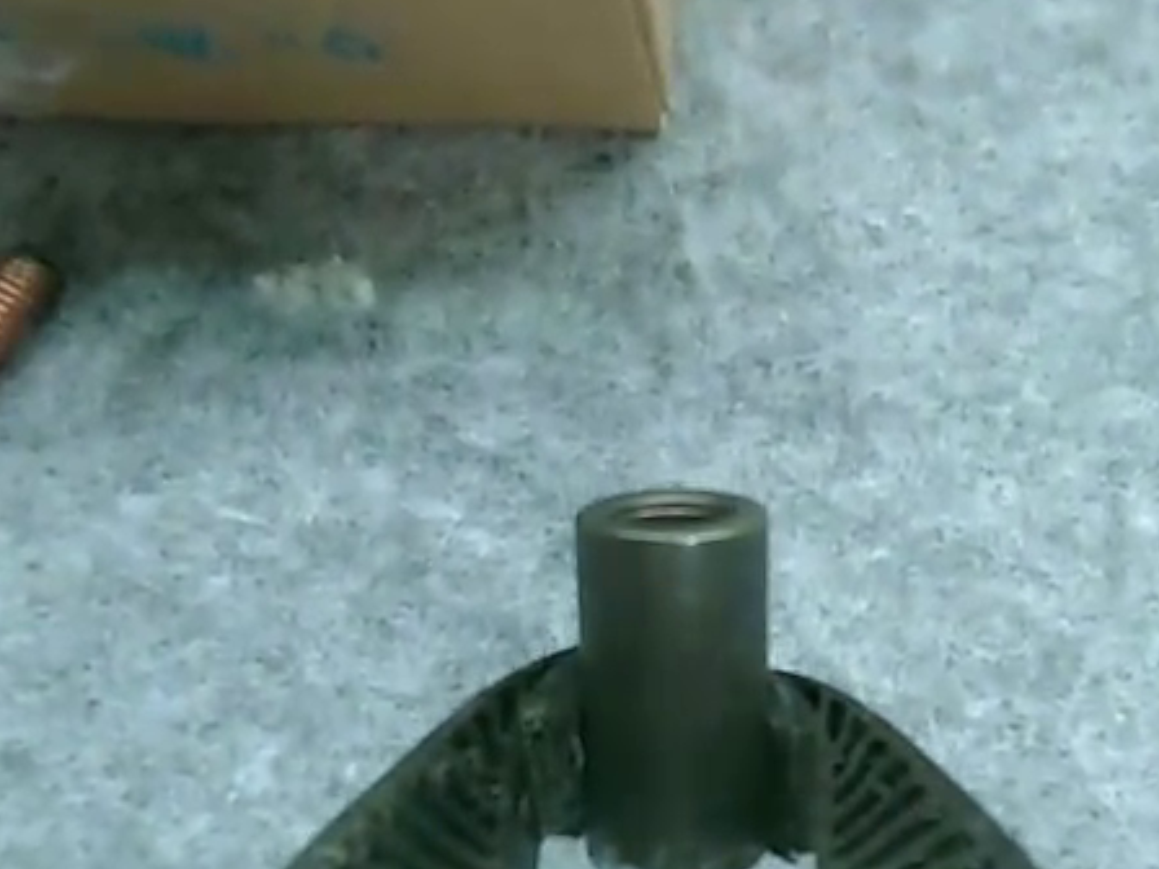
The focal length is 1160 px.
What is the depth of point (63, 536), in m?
0.168
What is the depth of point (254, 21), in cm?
14.6
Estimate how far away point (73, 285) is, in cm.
17.4
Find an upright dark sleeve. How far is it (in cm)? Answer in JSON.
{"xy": [673, 665], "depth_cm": 10.9}
